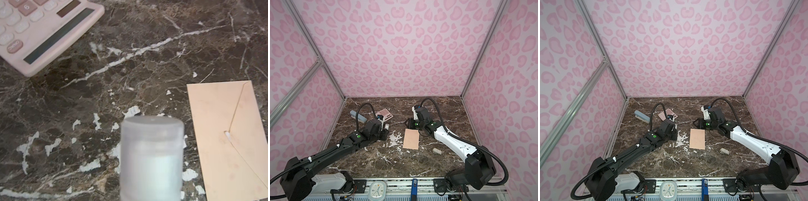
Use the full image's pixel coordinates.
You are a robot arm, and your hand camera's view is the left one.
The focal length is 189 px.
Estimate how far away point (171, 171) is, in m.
0.069
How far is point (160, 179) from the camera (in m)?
0.067
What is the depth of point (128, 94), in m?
0.255
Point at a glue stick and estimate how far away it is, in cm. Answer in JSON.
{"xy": [149, 171], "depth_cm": 6.7}
